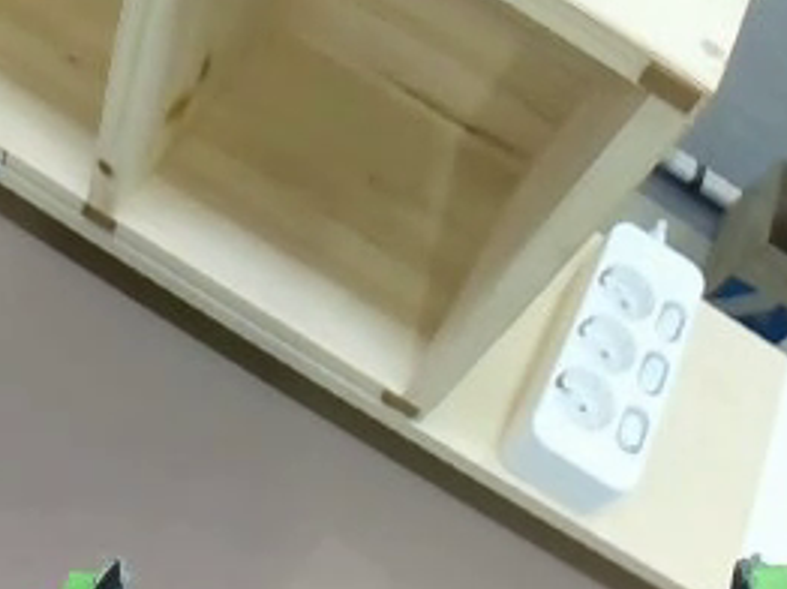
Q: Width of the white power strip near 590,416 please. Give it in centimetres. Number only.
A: 7.6
